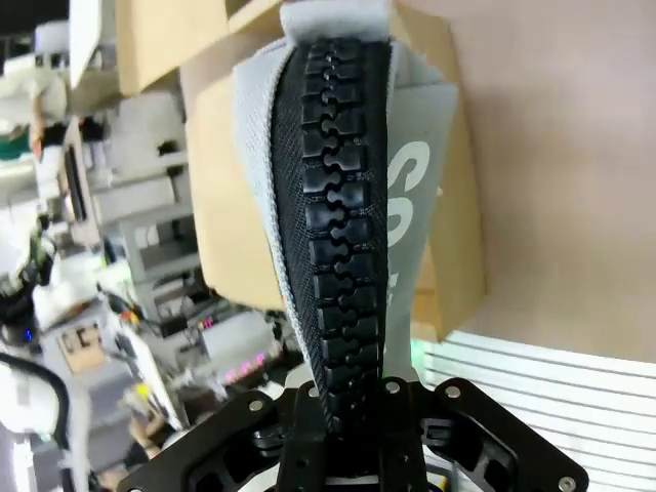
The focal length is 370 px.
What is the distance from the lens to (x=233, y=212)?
1.328 feet

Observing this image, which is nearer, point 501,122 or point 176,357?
point 501,122

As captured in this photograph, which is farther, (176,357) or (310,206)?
(176,357)

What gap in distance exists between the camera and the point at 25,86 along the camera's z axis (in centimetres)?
154.0

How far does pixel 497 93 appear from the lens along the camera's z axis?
24.8 centimetres

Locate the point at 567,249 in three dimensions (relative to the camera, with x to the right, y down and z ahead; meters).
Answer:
(0.185, -0.003, 0.247)

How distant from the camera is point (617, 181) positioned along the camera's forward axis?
0.204 meters

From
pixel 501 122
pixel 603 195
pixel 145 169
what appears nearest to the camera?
pixel 603 195

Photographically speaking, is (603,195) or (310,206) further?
(603,195)

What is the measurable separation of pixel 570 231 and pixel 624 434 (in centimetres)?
21.5

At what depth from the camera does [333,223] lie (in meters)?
0.075

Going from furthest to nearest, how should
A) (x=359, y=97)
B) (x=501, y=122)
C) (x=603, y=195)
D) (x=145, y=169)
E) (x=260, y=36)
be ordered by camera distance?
1. (x=145, y=169)
2. (x=260, y=36)
3. (x=501, y=122)
4. (x=603, y=195)
5. (x=359, y=97)

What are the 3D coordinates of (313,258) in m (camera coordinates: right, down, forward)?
(-0.003, 0.001, 0.078)

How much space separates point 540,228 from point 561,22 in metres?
0.160

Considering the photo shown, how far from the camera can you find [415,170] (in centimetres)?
11.0

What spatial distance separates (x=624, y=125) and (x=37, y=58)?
5.082 m

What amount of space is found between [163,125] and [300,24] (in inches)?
115.61

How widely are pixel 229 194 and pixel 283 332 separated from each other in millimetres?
1939

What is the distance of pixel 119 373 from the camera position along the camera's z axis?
305.0cm

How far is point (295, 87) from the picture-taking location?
0.074 meters

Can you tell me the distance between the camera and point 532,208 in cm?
25.9

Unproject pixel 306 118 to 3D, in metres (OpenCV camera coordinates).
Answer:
(-0.004, -0.027, 0.072)

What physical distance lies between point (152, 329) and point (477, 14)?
2060mm
